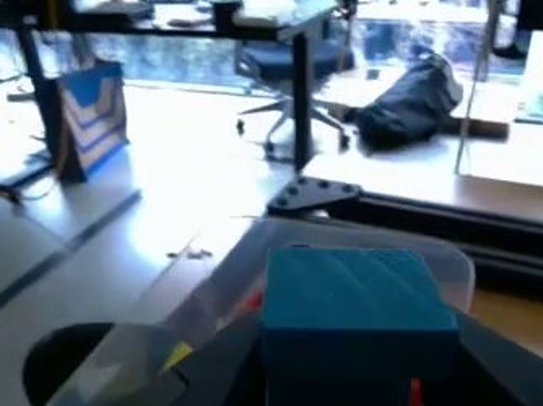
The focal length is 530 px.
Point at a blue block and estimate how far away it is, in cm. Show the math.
Position in the image: (356, 319)
Edge pixels: (262, 311), (452, 315)
Apparent span = sqrt((452 - 262)^2 + (315 - 311)^2) = 190 px
Physical span: about 2.9 cm
Distance from the camera = focal length * physical span / apparent span = 530 * 2.9 / 190 = 8.1 cm
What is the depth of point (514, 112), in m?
2.76
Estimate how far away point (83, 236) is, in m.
2.10
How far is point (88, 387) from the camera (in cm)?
25.9
